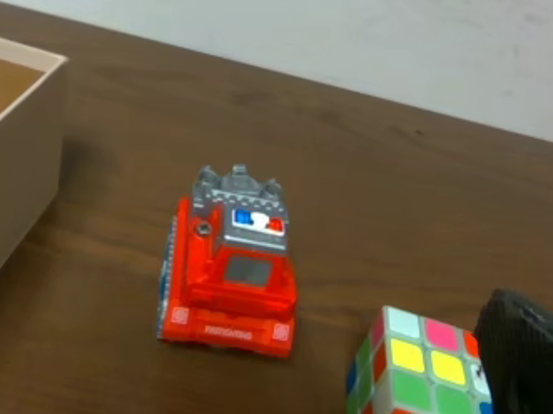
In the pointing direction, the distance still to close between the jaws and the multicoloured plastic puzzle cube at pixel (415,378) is 9.1 cm.
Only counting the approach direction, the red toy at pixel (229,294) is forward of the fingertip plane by 13.6 cm.
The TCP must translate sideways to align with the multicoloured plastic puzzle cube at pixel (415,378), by 8.2 cm right.
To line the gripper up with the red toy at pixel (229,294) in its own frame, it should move 0.4 cm right and 11.4 cm down.
